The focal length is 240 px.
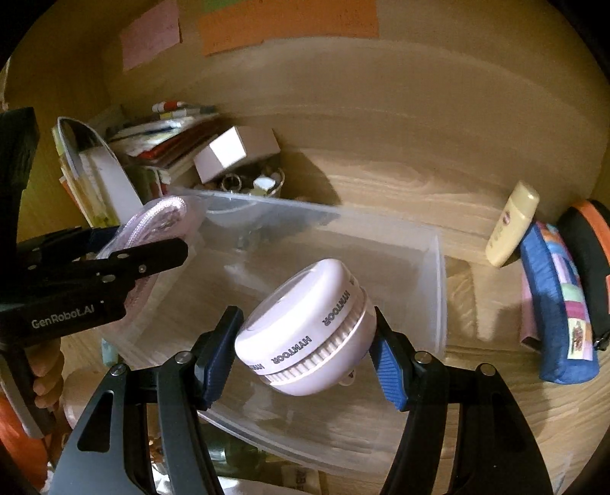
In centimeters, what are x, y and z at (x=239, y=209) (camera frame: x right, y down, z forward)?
(-5.7, -4.1, 21.0)

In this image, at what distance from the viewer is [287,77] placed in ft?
0.654

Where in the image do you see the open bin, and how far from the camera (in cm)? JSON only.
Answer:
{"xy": [435, 267], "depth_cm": 13.5}

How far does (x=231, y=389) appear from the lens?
0.514 feet

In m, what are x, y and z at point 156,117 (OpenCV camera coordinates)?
(-0.186, -0.175, 0.223)

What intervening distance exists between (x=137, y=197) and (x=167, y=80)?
0.186 meters

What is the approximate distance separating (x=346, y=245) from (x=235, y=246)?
0.414 ft

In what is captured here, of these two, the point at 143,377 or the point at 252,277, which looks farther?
the point at 252,277

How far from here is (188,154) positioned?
0.741 feet

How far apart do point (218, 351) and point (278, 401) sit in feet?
0.334

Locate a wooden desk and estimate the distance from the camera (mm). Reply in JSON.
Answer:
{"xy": [400, 179], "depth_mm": 242}

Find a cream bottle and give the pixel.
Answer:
(513, 225)

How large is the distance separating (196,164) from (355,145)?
0.583 ft

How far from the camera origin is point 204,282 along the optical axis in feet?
0.751

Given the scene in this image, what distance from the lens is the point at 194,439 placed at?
40 millimetres

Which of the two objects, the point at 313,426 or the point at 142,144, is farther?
the point at 142,144

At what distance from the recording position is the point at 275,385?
0.256 feet

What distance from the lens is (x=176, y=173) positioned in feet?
0.725

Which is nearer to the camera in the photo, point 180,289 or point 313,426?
point 313,426

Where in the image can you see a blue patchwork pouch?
(557, 305)

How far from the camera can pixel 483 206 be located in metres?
0.216
